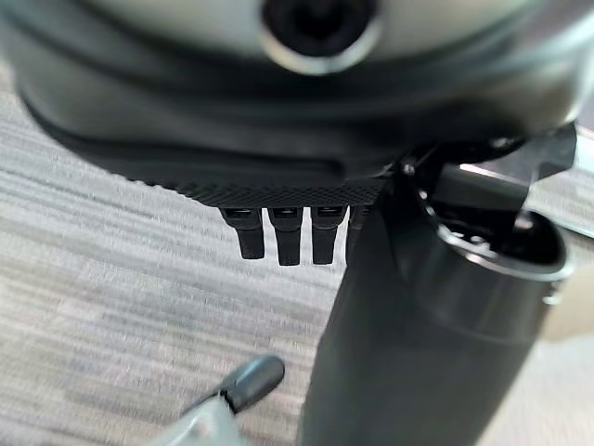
Pixel (481, 374) appears at a camera distance of 0.067 metres.
Between pixel (419, 269) and pixel (243, 219), the object deeper in the scene is pixel (243, 219).
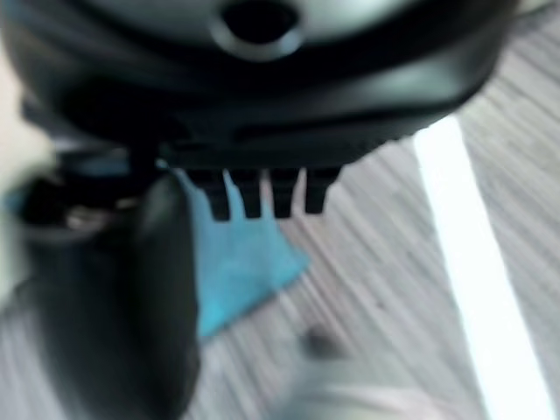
Pixel (142, 264) appears at a camera distance of 0.075 metres.
Between pixel (275, 387) and pixel (178, 325), the object deeper in the scene is pixel (275, 387).
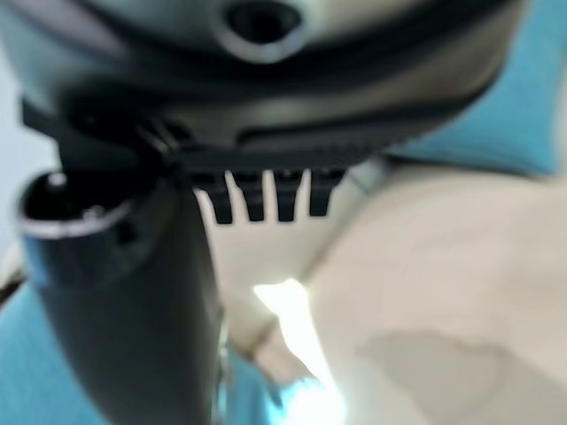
Pixel (24, 192) appears at a camera distance of 0.064 metres.
Between pixel (163, 275) and pixel (355, 258), the object deeper in the scene is pixel (355, 258).
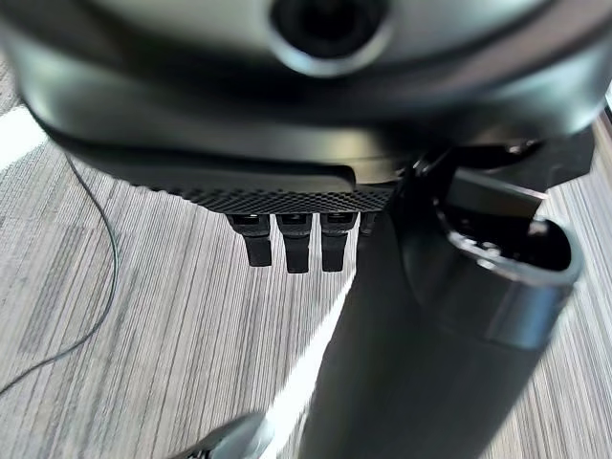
Pixel (86, 383) appears at a camera distance of 0.463 metres.
Between pixel (150, 336) and pixel (562, 217), the object deeper in the scene is pixel (562, 217).
